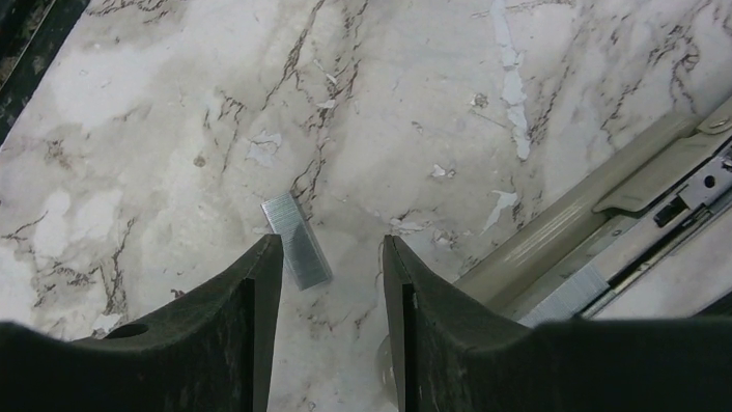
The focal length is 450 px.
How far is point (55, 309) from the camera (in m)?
0.180
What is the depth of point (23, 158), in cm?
17.7
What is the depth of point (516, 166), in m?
0.171
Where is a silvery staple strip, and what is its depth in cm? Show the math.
Position in the image: (306, 263)
Edge pixels: (275, 198), (315, 285)
Size in pixels = √((315 - 275)² + (285 - 198)²) = 96 px
Actual size ≈ 3.6 cm
Distance from the camera = focal length × actual size / size in pixels = 450 × 3.6 / 96 = 16.9 cm
